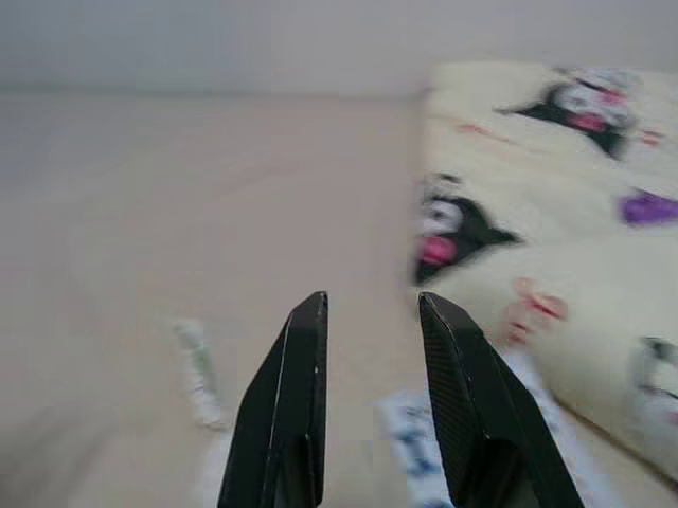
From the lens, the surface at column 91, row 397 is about 16.9 in away.
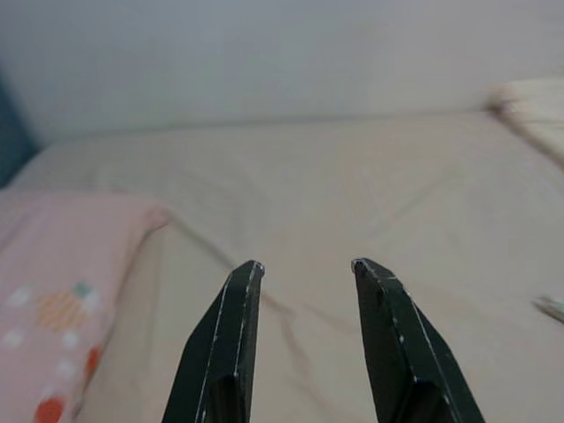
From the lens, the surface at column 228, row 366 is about 2.7 in away.
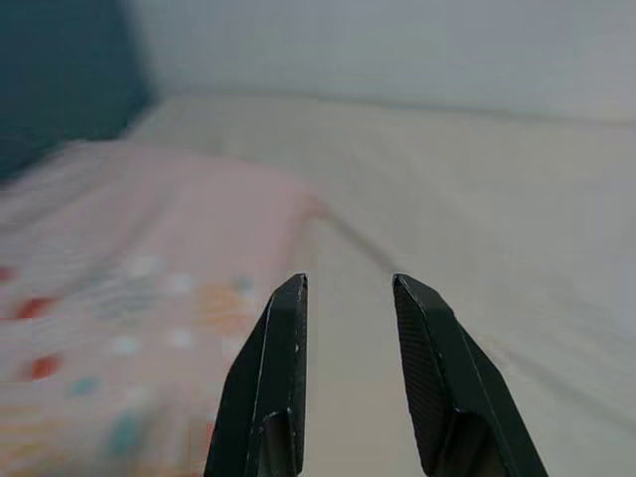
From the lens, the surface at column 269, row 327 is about 3.2 in away.
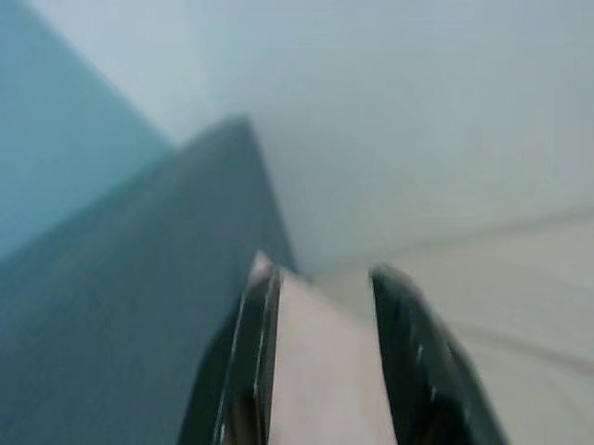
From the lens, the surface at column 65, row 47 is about 15.8 in away.
